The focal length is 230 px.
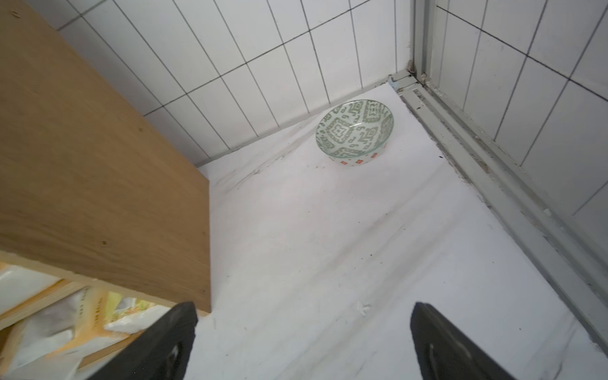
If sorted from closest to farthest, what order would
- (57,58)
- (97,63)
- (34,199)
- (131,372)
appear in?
(131,372) < (34,199) < (57,58) < (97,63)

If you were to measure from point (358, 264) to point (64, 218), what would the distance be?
303mm

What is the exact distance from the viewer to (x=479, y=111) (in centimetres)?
36.1

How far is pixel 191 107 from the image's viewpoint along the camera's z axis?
46.9 centimetres

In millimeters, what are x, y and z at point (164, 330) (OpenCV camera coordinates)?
(-47, 44, 78)

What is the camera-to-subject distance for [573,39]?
0.738ft

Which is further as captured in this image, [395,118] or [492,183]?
[395,118]

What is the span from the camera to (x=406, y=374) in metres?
0.22

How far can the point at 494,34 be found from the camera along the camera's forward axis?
0.992ft

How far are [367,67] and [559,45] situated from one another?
291mm

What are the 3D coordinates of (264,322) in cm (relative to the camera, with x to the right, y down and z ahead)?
(-5.0, 15.8, 29.5)

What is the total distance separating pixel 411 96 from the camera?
0.45m

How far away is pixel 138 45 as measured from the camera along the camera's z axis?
37.9 centimetres

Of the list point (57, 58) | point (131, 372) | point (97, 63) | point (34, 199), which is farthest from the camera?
point (97, 63)

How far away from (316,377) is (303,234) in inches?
6.24

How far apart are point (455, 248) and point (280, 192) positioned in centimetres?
26.4

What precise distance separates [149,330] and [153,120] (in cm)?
50.8

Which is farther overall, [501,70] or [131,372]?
[501,70]

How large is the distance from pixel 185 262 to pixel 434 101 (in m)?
0.49

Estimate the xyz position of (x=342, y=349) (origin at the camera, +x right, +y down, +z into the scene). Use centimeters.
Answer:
(4.2, 16.2, 25.2)

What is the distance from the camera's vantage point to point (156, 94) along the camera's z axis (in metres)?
0.44

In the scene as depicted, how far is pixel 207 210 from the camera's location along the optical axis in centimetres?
43.7

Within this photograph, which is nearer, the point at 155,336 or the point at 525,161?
the point at 155,336
